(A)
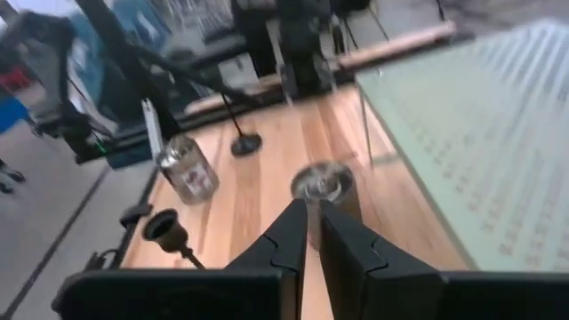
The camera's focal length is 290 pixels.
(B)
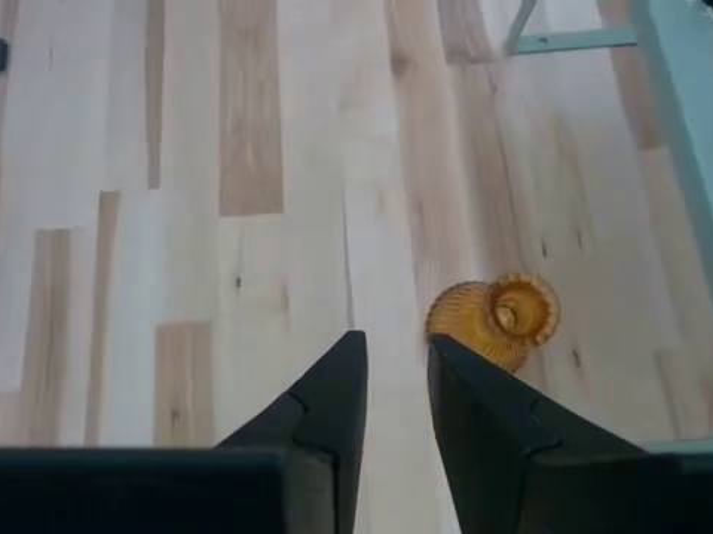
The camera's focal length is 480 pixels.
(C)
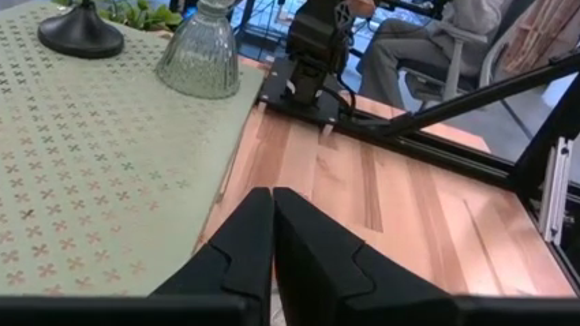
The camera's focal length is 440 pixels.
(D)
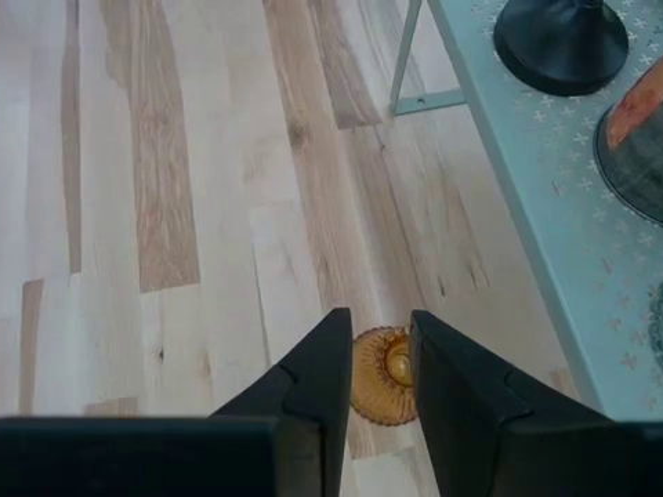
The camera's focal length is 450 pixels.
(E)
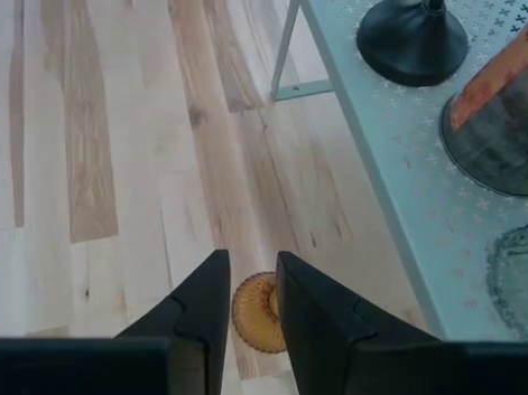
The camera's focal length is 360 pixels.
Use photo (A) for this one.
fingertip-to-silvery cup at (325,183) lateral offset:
right by 3.5 cm
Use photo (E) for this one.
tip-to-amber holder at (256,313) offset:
right by 2.1 cm; down by 14.8 cm; forward by 16.9 cm
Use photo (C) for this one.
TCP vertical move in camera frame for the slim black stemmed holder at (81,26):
up
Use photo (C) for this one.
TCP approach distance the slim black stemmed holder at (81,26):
26.9 cm
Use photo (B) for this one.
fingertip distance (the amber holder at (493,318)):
14.3 cm
